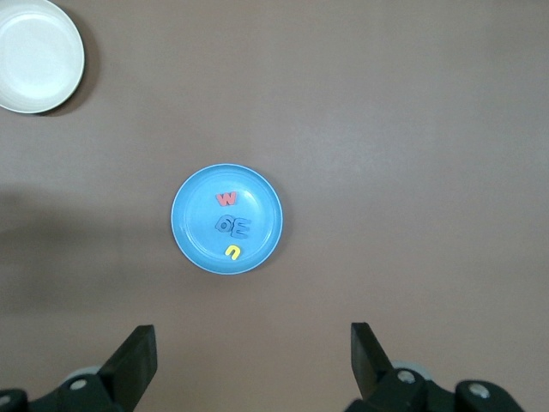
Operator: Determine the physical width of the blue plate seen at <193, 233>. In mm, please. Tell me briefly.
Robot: Roughly 198 mm.
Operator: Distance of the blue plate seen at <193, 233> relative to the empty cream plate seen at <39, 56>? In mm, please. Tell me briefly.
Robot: Estimated: 416 mm.
